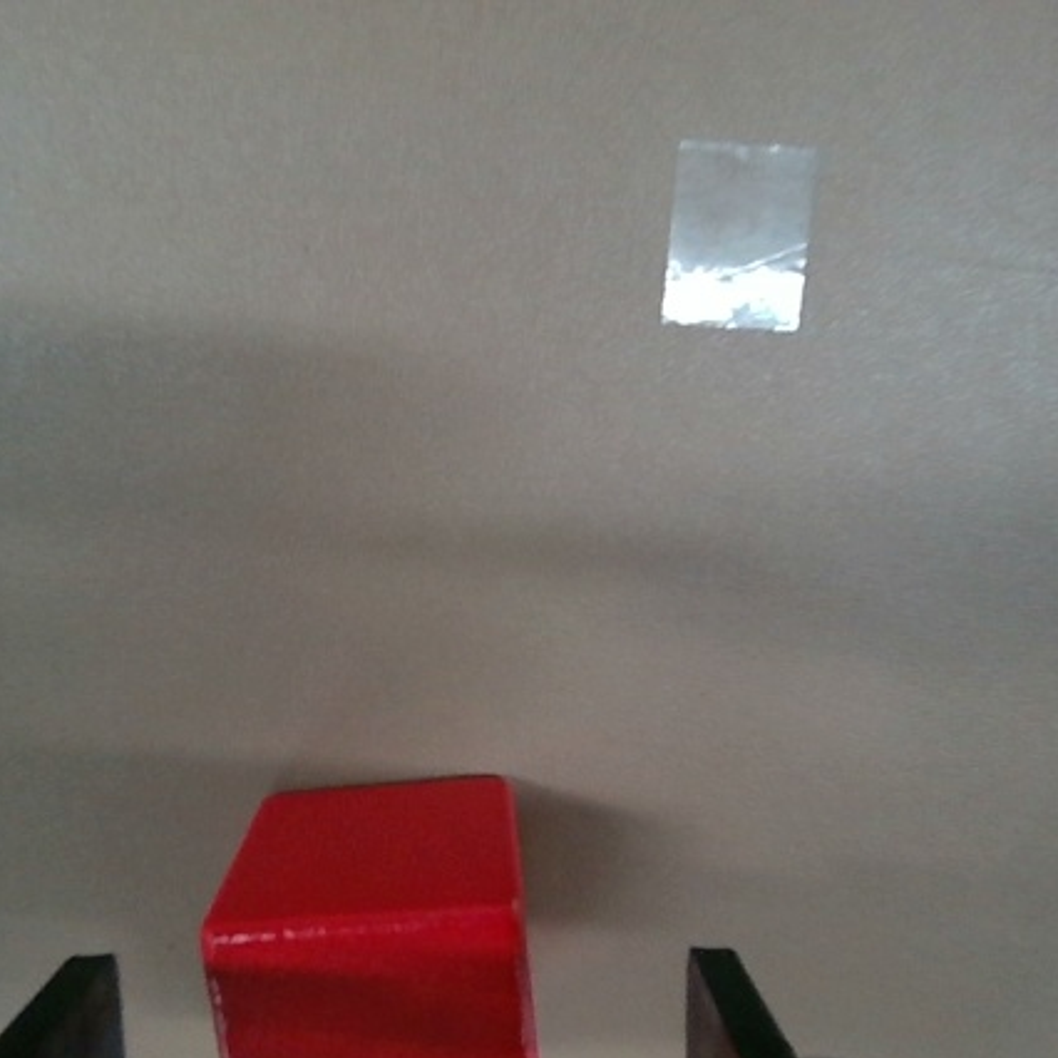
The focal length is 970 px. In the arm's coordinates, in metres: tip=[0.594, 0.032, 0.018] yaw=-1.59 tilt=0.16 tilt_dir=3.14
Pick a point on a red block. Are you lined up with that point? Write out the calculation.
Red block: at (366, 944)
Going straight down, the gripper lands at: (409, 970)
Offset right in the image ≈ -0.004 m
Offset up in the image ≈ 0.018 m
Image right, in the arm's axes = (cos(yaw), sin(yaw)) = (cos(-1.59), sin(-1.59)) = (-0.019, -1.000)
Image up, in the arm's axes = (-sin(yaw), cos(yaw)) = (1.000, -0.019)
Move = offset right · image right + offset up · image up = -0.004 · (-0.019, -1.000) + 0.018 · (1.000, -0.019) = (0.018, 0.004) m
Target = tip + move = (0.594, 0.032) + (0.018, 0.004) = (0.612, 0.036) m
Distance to move = √(0.018² + 0.004²) = 0.018 m
Lined up (within 0.02 m)? 0.018 < 0.02, so yes
